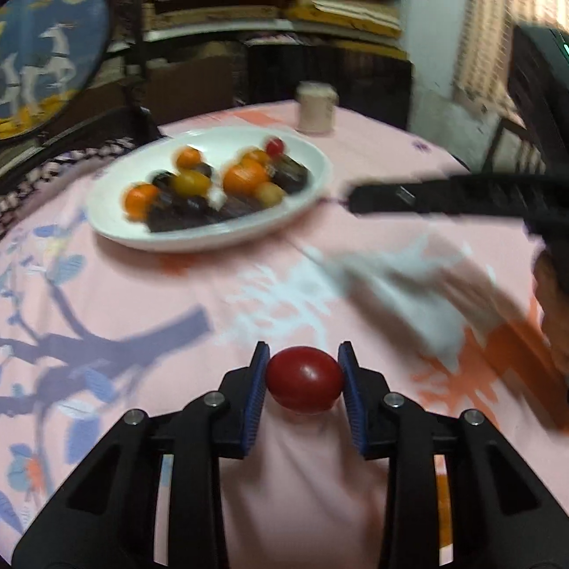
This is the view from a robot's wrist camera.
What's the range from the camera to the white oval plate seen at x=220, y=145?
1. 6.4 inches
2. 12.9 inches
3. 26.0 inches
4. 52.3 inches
2
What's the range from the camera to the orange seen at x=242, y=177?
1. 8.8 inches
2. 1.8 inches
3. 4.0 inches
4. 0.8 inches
1
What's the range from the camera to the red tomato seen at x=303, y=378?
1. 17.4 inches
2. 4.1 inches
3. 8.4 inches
2
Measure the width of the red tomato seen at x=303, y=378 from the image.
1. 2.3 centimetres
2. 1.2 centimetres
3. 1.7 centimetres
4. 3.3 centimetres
4
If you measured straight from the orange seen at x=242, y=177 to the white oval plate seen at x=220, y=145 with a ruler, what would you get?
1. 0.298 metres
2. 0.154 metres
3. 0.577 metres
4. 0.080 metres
2
